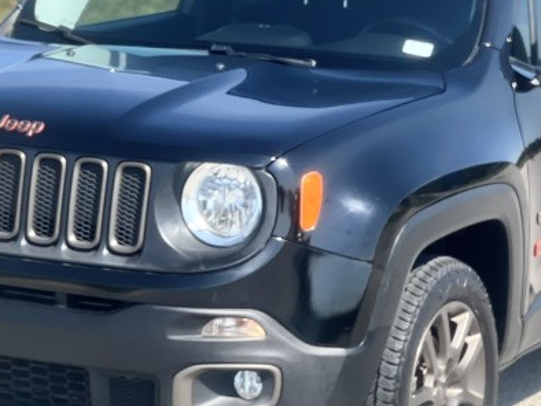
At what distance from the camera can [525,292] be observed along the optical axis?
599cm

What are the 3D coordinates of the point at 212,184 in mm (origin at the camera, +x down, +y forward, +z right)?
(-47, 5018, -148)

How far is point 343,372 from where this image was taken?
508cm

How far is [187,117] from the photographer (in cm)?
518

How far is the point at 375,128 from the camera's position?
17.3 ft

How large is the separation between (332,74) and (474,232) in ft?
2.05

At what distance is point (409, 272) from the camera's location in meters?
5.36

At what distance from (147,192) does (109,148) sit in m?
0.16

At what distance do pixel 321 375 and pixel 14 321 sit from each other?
0.80 m

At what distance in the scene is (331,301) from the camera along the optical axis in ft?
16.5

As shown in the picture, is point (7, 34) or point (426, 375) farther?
point (7, 34)

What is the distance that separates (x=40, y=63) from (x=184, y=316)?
4.01 feet

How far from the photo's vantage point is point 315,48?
609 centimetres

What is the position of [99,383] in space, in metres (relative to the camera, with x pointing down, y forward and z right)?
(0.46, 5.07, -0.44)

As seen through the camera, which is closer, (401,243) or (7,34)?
(401,243)

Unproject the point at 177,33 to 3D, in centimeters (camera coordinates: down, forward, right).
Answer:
(-55, 637, -30)

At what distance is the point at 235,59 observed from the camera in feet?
19.5

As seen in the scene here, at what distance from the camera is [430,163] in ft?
17.7

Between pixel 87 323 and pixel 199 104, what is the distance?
0.70 metres

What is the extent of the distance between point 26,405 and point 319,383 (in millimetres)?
791

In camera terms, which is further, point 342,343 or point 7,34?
point 7,34
